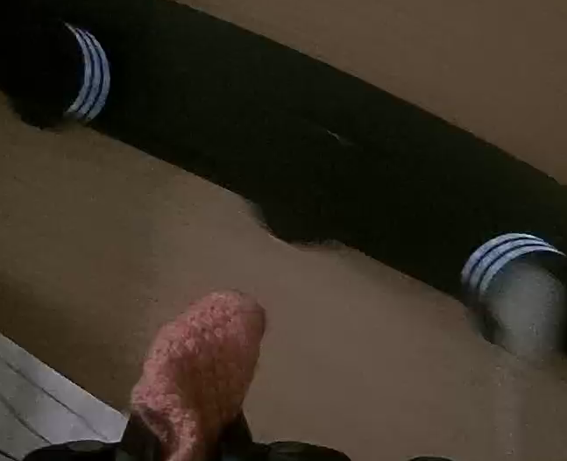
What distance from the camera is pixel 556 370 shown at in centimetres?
34.5

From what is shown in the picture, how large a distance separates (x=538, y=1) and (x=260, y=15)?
143 millimetres

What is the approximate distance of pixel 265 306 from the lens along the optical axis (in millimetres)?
358

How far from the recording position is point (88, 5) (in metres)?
0.314

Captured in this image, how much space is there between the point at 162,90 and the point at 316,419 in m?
0.205

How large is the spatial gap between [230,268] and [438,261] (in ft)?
0.371

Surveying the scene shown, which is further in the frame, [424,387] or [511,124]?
[424,387]

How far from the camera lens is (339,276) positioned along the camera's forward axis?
34.9 centimetres

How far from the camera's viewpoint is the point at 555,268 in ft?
0.961

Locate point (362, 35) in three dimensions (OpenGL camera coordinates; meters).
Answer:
(0.041, 0.096, -0.312)

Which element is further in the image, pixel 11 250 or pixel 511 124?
pixel 11 250

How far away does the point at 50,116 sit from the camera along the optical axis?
0.331 metres

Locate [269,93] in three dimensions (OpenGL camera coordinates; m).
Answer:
(-0.006, 0.067, -0.315)

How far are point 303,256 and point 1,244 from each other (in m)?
0.179

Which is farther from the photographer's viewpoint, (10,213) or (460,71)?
(10,213)

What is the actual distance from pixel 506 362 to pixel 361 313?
8.9cm

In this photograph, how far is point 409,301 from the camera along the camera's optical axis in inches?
13.69

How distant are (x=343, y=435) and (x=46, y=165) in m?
0.235

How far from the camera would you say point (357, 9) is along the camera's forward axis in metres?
0.309

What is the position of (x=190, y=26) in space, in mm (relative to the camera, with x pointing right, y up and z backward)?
(-44, 102, -312)

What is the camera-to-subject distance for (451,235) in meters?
0.317
